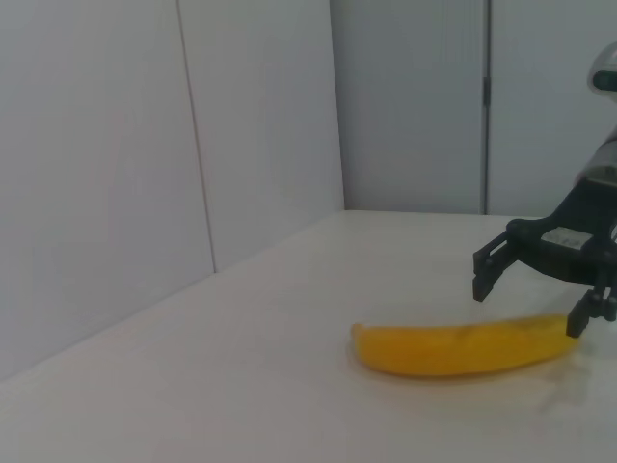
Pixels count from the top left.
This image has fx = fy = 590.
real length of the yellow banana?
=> around 6.7 inches
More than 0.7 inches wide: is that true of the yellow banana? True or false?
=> true
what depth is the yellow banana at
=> around 17.2 inches
